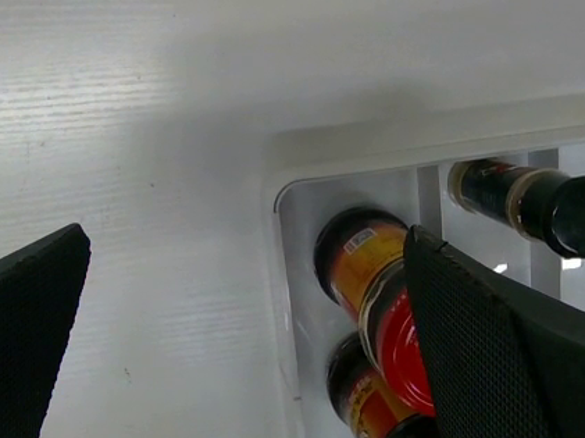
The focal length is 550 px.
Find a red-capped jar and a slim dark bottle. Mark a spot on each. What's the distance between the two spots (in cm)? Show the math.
Red-capped jar: at (357, 253), depth: about 29.4 cm
Slim dark bottle: at (559, 209), depth: about 26.2 cm
Difference in the image plane: about 9.6 cm
Depth difference = 29.4 - 26.2 = 3.2 cm
Distance = sqrt(difference in the image plane^2 + depth difference^2) = sqrt(9.6^2 + 3.2^2) = 10.1 cm
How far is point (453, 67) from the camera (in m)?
0.356
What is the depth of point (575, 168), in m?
0.377
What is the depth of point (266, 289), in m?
0.361
